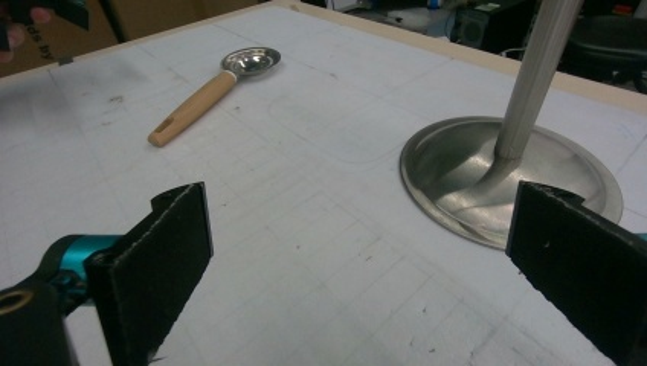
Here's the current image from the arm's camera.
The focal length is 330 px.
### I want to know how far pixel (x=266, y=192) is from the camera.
It's roughly 0.247 m from the lens.

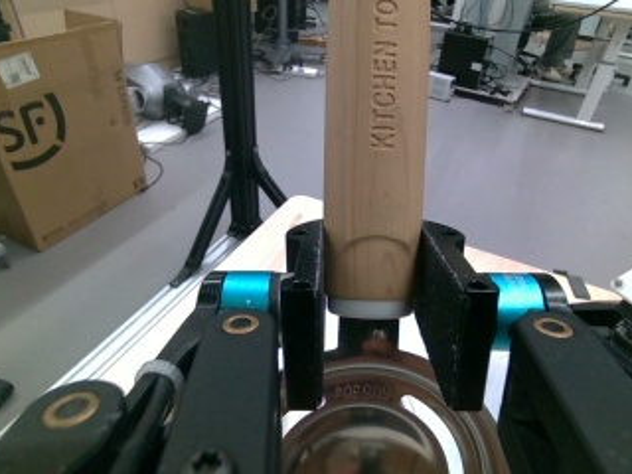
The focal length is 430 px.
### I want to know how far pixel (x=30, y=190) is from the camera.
It's roughly 1.371 m from the lens.

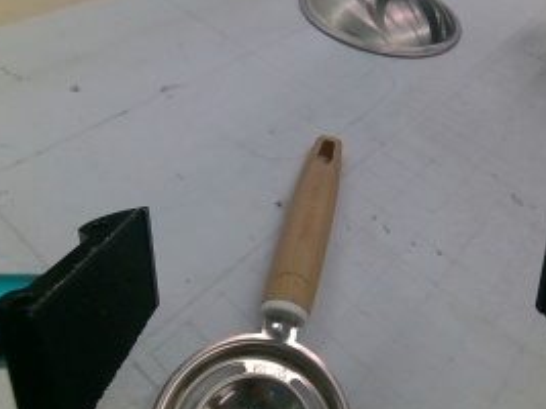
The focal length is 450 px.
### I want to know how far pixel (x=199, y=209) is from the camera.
It's roughly 0.233 m from the lens.

